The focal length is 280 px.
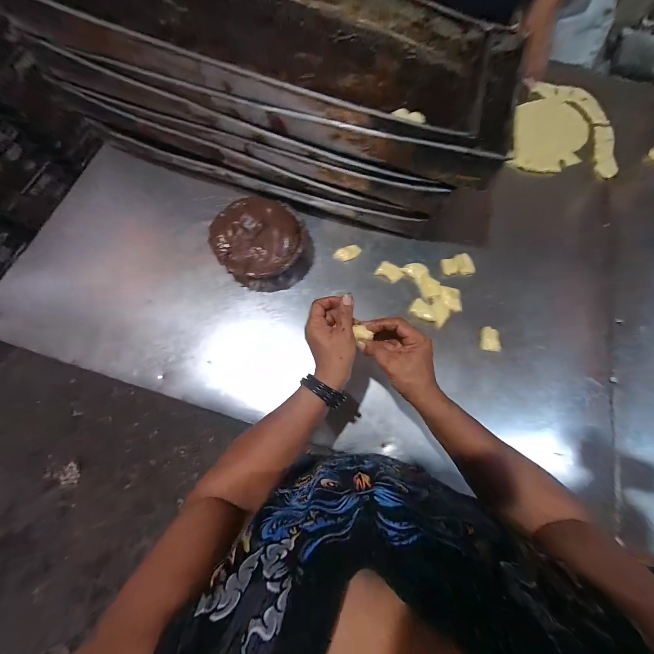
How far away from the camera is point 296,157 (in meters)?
0.513

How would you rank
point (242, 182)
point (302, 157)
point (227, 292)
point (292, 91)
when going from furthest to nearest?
point (242, 182), point (227, 292), point (302, 157), point (292, 91)

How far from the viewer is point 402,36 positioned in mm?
558

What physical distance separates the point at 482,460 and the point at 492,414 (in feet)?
0.880

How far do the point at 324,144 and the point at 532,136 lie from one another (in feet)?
1.945

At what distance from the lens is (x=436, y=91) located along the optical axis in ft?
1.824

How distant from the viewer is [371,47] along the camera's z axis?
0.565 meters

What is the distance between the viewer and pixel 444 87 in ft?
1.808

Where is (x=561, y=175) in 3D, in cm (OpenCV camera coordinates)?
(62.8, -40.4, 74.6)

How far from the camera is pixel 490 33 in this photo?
0.504m

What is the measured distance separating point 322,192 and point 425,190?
0.202 m

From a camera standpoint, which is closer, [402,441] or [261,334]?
[402,441]

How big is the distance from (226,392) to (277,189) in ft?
1.442

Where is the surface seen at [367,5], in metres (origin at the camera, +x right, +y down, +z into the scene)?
(0.082, -0.644, 0.560)

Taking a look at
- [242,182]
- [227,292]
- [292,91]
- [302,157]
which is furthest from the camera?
[242,182]

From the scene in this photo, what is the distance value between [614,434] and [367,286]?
1.694ft

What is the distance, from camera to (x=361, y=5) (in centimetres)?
56.0

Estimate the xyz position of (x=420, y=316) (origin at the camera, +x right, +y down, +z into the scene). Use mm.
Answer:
(185, -20, 554)

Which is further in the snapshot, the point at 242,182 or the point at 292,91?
the point at 242,182

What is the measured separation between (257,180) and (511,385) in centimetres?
66.5

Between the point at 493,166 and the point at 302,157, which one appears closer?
the point at 493,166

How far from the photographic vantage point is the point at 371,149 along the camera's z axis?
0.447 meters

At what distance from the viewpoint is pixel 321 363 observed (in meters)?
0.363
